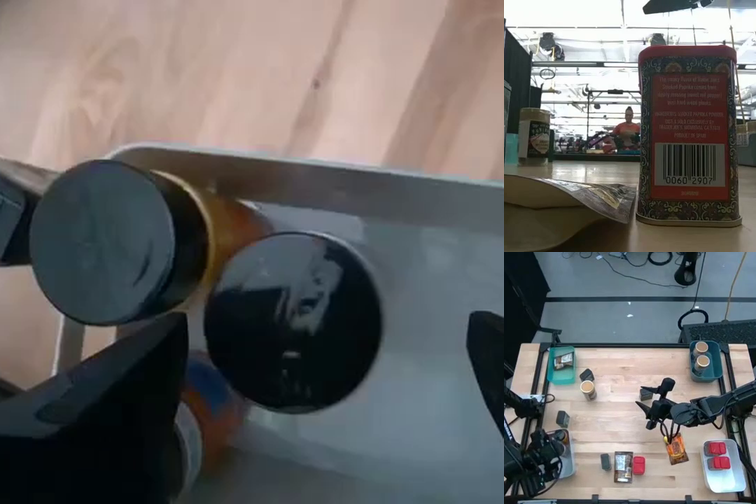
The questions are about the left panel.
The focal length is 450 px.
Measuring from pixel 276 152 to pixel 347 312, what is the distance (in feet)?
0.466

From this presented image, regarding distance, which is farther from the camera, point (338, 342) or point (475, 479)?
point (475, 479)

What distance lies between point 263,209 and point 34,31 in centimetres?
17.0

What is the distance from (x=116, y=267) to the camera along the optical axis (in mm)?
119

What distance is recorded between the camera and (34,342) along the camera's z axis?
26.2 centimetres

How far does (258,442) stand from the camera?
22.7 centimetres

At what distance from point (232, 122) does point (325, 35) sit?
0.205ft

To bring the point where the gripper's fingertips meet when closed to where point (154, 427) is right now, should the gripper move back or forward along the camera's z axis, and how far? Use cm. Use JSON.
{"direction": "back", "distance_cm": 1.9}

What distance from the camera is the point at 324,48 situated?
0.221 meters

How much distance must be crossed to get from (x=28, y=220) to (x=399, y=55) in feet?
0.580

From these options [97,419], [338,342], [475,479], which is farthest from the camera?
[475,479]

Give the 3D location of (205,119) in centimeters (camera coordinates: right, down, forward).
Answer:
(-2.4, -6.8, 23.6)

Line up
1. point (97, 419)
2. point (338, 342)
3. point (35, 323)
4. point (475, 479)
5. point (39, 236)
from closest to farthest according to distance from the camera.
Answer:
point (97, 419)
point (338, 342)
point (39, 236)
point (475, 479)
point (35, 323)

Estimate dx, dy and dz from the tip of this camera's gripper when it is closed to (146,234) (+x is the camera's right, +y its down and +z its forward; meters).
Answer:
(-0.044, -0.024, 0.009)

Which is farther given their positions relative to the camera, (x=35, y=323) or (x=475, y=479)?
(x=35, y=323)

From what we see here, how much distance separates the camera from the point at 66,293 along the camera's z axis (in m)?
0.123

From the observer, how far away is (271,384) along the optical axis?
0.106 m

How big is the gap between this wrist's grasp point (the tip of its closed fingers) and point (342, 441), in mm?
132

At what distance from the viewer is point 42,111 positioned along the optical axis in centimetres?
26.2

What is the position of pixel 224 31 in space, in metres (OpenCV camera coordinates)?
(-0.014, -0.113, 0.234)

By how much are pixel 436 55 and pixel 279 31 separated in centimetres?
7.7

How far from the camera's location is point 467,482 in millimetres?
200

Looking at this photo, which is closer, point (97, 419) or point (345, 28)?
point (97, 419)

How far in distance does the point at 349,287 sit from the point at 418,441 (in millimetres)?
146

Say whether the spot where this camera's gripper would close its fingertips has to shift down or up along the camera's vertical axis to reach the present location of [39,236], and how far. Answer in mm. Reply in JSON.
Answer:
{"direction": "up", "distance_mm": 24}

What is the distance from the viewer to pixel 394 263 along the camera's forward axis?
0.210m

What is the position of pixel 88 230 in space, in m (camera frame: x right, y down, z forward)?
(-0.043, -0.006, 0.122)
